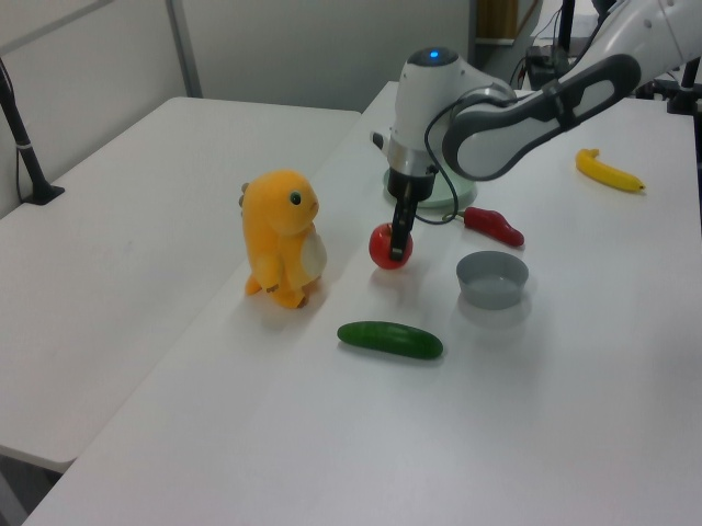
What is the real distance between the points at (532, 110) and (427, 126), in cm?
16.6
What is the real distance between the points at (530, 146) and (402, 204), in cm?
25.1
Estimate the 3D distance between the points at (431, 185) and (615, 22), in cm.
35.1
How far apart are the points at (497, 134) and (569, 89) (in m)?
0.102
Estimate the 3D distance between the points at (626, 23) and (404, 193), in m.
0.390
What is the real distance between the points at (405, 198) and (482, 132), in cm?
21.8
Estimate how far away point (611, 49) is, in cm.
81.9
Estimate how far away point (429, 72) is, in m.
0.916
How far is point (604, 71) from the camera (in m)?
0.817
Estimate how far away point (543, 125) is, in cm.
85.7
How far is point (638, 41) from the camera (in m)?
0.816
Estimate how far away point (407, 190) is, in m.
1.046
